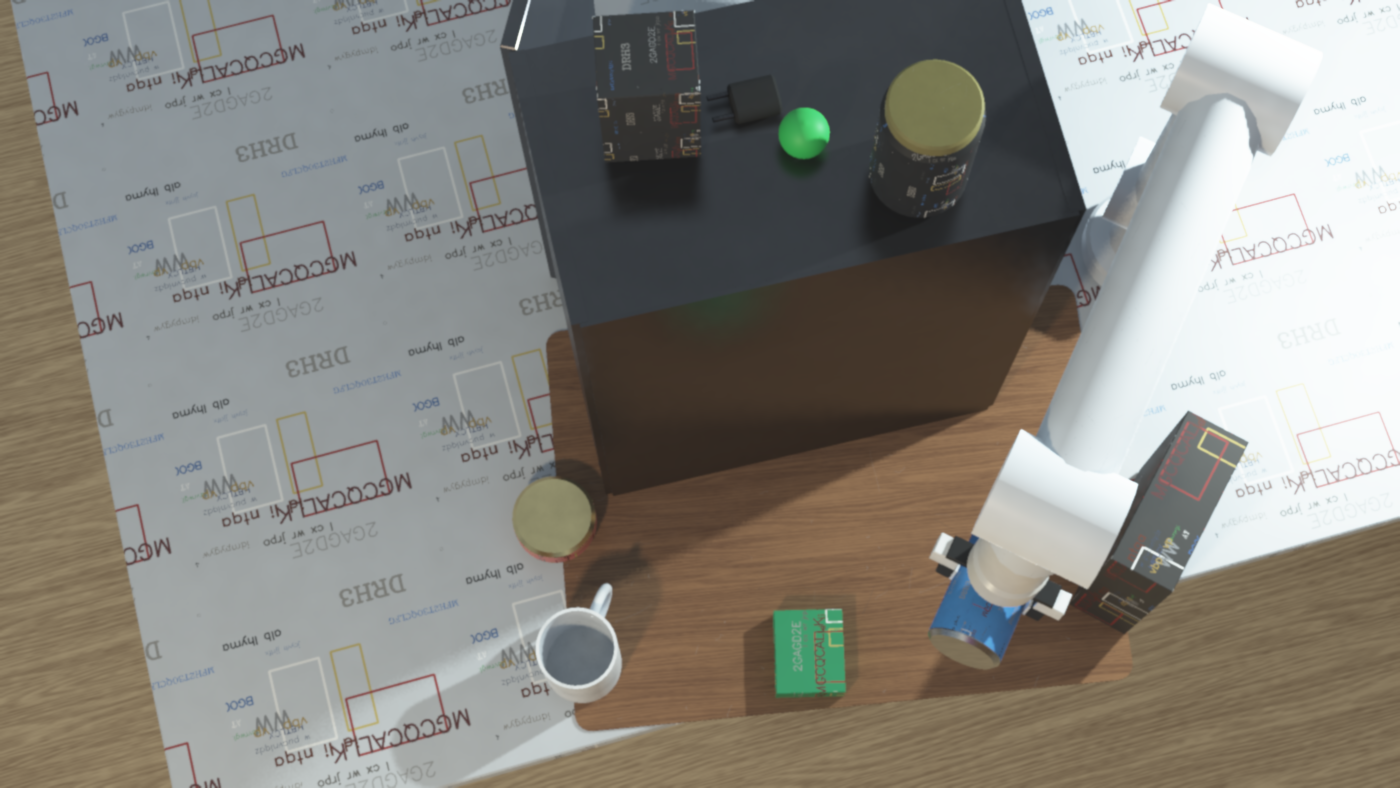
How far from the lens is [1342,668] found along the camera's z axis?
2.981 metres

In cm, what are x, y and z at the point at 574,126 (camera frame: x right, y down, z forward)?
(-10.0, -21.4, 164.3)

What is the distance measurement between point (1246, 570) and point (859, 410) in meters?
1.204

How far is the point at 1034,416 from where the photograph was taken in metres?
2.155

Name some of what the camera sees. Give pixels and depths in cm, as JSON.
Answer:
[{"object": "box", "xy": [648, 85], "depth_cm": 152.2}]

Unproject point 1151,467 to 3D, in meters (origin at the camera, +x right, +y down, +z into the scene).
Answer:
(0.437, 0.071, 1.989)

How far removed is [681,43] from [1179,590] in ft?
5.698

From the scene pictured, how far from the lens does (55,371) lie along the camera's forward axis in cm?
311.7

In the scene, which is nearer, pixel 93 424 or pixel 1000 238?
pixel 1000 238

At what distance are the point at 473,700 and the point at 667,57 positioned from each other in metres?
0.810

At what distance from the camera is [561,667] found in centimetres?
207.9

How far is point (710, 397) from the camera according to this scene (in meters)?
1.867

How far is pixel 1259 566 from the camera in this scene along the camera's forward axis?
3.024 meters

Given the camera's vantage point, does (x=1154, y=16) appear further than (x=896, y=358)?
Yes

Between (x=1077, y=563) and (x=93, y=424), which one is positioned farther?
(x=93, y=424)

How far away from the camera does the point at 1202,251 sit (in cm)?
158.0

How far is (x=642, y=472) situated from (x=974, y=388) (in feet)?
1.127

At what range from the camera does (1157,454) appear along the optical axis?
78.85 inches
